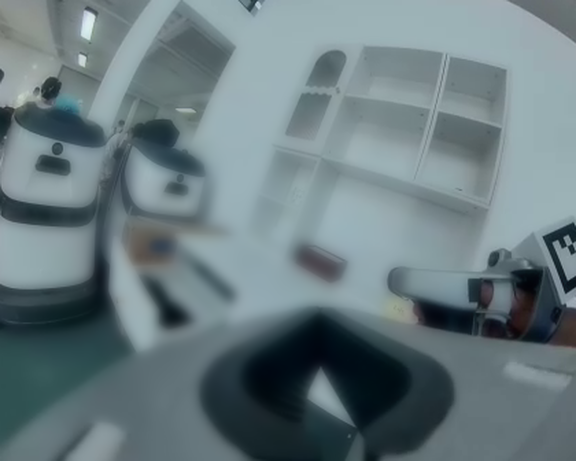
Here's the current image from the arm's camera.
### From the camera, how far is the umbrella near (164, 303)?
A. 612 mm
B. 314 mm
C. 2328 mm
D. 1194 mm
A.

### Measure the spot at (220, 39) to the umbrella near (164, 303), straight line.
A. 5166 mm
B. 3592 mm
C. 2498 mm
C.

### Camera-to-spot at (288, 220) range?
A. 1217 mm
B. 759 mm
A.

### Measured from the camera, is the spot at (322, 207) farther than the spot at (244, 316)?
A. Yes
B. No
A.

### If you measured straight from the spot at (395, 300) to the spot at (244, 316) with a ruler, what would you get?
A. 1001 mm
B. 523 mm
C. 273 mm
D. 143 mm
B.

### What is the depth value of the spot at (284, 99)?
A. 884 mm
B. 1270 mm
B.

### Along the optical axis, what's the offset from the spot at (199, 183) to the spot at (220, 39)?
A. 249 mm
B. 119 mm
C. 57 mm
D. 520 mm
A.

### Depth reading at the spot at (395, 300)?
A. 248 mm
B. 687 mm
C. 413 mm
B.

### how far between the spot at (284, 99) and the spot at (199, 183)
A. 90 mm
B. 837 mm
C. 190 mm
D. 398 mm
B.

